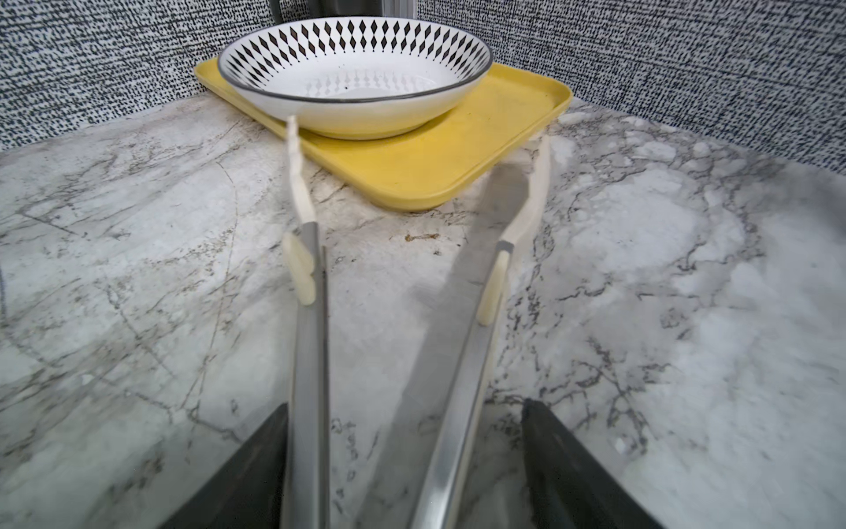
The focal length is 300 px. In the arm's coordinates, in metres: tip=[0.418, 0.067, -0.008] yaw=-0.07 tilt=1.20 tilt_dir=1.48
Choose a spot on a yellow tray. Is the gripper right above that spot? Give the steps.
Yellow tray: at (410, 171)
Where the gripper would land: (414, 425)
Error right in the picture ~ -0.003 m
Error up in the picture ~ 0.132 m
Picture right, in the arm's axes = (cos(yaw), sin(yaw)) = (cos(-0.07), sin(-0.07)) = (0.998, -0.070)
Picture up, in the arm's axes = (-sin(yaw), cos(yaw)) = (0.070, 0.998)
Move = error right * picture right + error up * picture up = -0.003 * (0.998, -0.070) + 0.132 * (0.070, 0.998) = (0.006, 0.132) m
Goal = tip + move = (0.418, 0.067) + (0.006, 0.132) = (0.424, 0.199) m
Distance to move = sqrt(0.006**2 + 0.132**2) = 0.132 m
Lined up (within 0.02 m)? 0.132 >= 0.02, so no
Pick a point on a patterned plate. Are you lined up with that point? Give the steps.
Patterned plate: at (365, 76)
Where the gripper would land: (414, 425)
Error right in the picture ~ -0.044 m
Error up in the picture ~ 0.263 m
Picture right, in the arm's axes = (cos(yaw), sin(yaw)) = (cos(-0.07), sin(-0.07)) = (0.998, -0.070)
Picture up, in the arm's axes = (-sin(yaw), cos(yaw)) = (0.070, 0.998)
Move = error right * picture right + error up * picture up = -0.044 * (0.998, -0.070) + 0.263 * (0.070, 0.998) = (-0.026, 0.266) m
Goal = tip + move = (0.418, 0.067) + (-0.026, 0.266) = (0.392, 0.333) m
Distance to move = sqrt((-0.026)**2 + 0.266**2) = 0.267 m
Lined up (within 0.02 m)? 0.267 >= 0.02, so no
